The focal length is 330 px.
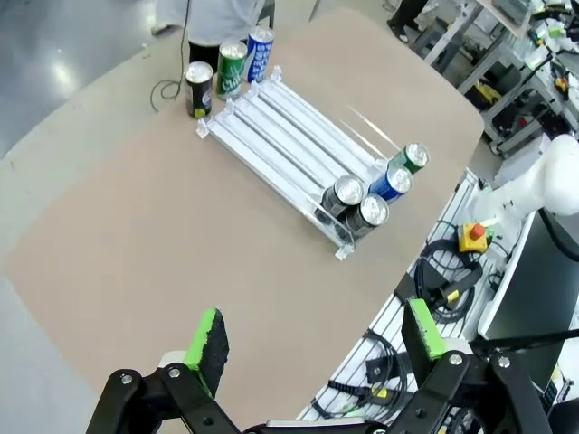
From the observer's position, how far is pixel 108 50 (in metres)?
1.652

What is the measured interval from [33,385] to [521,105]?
3.568 metres

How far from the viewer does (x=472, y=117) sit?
0.866 m

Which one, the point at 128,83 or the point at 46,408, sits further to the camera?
the point at 128,83

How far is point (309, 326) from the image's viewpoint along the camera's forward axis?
1.832 ft

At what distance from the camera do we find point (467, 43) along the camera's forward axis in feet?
8.304

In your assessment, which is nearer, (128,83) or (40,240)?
(40,240)

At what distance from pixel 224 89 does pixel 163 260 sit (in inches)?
14.27

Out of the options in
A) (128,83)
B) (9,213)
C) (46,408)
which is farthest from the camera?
(128,83)

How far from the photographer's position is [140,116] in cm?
156.2

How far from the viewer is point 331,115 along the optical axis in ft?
2.350

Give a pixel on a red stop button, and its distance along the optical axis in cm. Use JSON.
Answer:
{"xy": [474, 235], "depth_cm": 79.3}

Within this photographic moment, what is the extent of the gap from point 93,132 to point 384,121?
1.462 meters

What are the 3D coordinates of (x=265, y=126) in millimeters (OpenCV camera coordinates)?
(-48, -196, 657)

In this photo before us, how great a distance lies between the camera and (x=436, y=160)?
0.758 meters

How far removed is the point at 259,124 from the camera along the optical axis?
65.4cm

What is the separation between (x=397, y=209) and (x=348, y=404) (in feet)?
1.487

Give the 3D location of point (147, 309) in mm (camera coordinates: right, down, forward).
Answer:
(-236, 149, 502)
